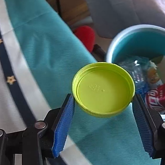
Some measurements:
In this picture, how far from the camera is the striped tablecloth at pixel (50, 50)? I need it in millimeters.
approximately 235mm

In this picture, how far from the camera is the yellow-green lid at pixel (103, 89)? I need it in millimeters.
approximately 129mm

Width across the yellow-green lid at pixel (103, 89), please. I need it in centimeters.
approximately 5.5cm

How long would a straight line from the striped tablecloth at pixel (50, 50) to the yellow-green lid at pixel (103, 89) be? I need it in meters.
approximately 0.146m

